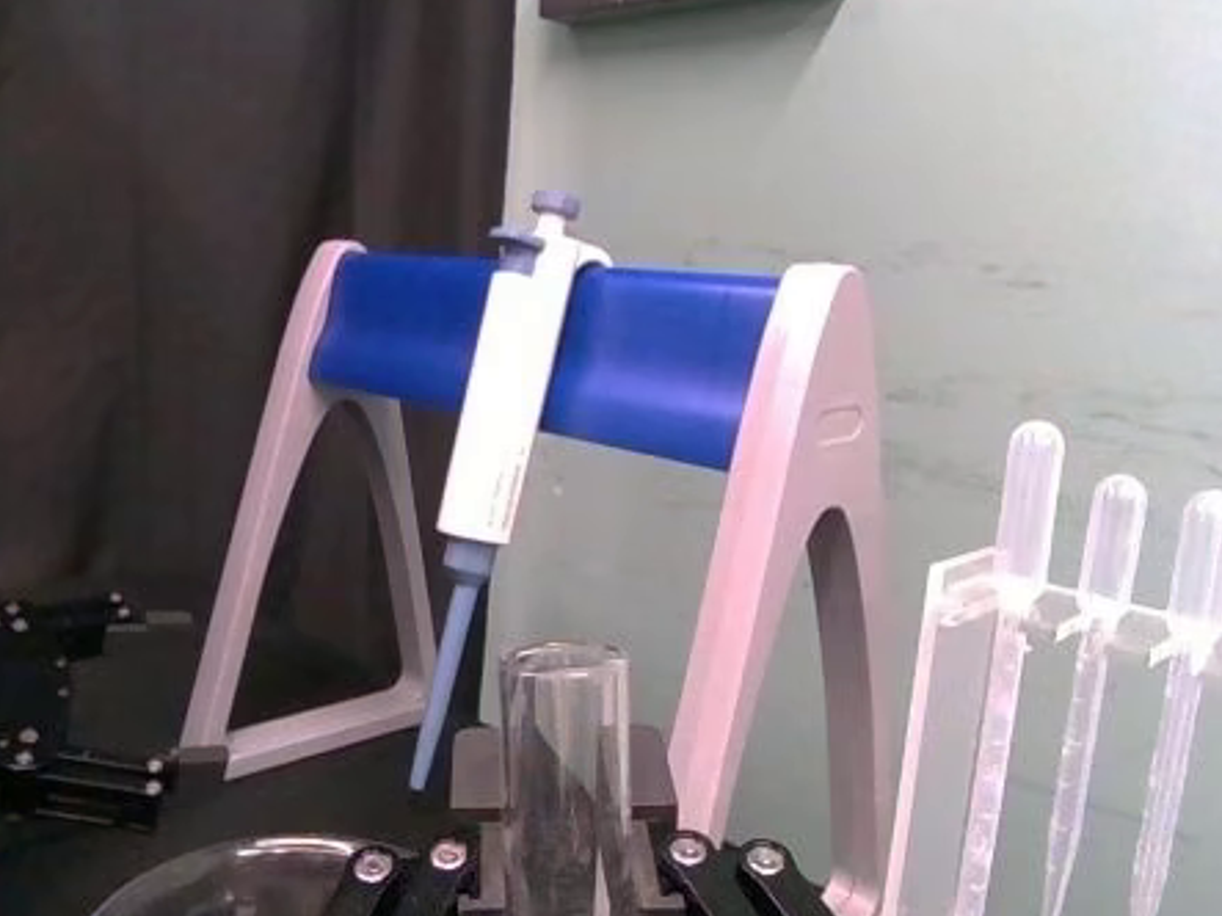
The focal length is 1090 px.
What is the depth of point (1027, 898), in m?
0.713
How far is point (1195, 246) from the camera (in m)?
0.615
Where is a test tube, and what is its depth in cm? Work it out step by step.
Location: (566, 693)
Opposite edges: (502, 814), (626, 813)
Apparent size = √((626 − 502)² + (814 − 813)²) = 124 px
Real size ≈ 1.6 cm
Distance from the camera = focal length × real size / apparent size = 1090 × 1.6 / 124 = 14.1 cm
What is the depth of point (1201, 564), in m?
0.281
